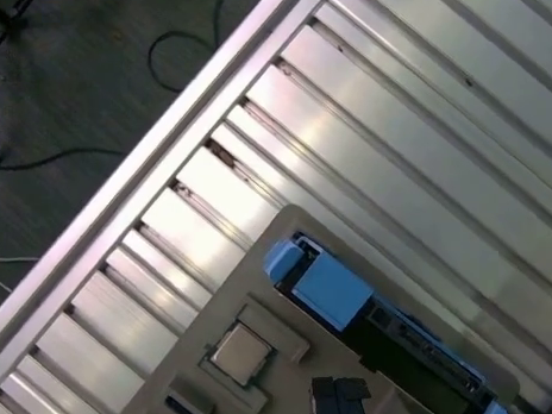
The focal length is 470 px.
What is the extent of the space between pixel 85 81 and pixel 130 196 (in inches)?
38.98

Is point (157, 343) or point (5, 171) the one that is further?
point (5, 171)

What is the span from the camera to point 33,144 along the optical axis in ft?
4.03

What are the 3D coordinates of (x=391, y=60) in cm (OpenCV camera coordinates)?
(8.8, -11.1, 35.4)

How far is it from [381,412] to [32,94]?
121.6cm

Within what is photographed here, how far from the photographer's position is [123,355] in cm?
35.2

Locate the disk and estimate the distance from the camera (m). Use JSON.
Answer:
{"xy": [405, 338], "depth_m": 0.189}

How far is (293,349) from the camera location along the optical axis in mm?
328

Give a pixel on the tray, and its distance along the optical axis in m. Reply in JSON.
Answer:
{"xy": [177, 380], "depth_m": 0.331}

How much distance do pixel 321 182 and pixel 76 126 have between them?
104.1 centimetres

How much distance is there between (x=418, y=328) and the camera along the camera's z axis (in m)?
0.19

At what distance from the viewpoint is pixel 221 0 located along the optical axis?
1.23 metres

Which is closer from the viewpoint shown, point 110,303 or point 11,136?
point 110,303

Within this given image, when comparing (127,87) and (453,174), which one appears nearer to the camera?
(453,174)

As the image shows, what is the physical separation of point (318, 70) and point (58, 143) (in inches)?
41.17

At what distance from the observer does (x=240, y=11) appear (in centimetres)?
122.7

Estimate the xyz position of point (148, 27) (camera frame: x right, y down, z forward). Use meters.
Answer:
(-0.323, -0.454, 1.227)

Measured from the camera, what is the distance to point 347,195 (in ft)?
1.15

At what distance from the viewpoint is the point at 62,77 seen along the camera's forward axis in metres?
1.23
